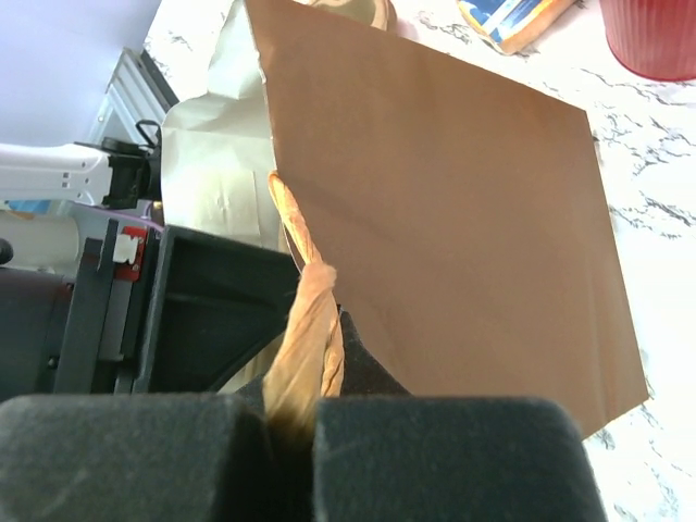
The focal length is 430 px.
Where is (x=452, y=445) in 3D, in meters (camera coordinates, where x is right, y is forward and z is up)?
(0.008, 0.031, -0.013)

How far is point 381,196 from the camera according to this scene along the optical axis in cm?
17.6

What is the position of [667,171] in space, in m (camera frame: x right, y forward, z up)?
(0.231, 0.308, 0.067)

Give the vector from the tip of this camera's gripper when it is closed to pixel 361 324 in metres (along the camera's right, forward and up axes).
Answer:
(0.010, 0.007, -0.003)

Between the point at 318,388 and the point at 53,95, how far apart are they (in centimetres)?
87.4

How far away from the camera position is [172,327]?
0.148 metres

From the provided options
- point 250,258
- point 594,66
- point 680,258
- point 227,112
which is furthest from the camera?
point 594,66

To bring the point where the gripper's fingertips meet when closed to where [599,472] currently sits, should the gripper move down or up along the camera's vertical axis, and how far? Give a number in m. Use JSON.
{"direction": "down", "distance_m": 0.148}

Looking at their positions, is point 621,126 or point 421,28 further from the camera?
point 421,28

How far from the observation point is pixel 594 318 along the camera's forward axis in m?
0.274

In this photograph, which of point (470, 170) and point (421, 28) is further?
point (421, 28)

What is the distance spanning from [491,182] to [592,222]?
0.399 ft

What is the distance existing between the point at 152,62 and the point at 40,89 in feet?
0.654

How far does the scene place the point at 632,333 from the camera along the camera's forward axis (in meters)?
0.319

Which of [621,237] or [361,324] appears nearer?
[361,324]

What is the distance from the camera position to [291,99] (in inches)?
6.19

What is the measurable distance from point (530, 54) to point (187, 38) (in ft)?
1.674

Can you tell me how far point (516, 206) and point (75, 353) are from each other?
0.701ft

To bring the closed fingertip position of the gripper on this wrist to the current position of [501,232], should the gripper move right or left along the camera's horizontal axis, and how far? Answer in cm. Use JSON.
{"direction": "right", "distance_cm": 8.5}

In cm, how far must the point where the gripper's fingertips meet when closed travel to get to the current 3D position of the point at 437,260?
6.3

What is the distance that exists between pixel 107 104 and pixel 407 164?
792 mm

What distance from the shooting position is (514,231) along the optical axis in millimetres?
230

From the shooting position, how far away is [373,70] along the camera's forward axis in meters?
0.187

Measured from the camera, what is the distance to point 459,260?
0.647 ft

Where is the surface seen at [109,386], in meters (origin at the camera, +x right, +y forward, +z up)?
(-0.078, 0.137, -0.040)

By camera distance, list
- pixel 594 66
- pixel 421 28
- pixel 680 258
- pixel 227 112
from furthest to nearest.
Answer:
pixel 421 28 > pixel 594 66 > pixel 680 258 > pixel 227 112

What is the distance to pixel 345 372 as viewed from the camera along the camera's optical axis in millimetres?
90
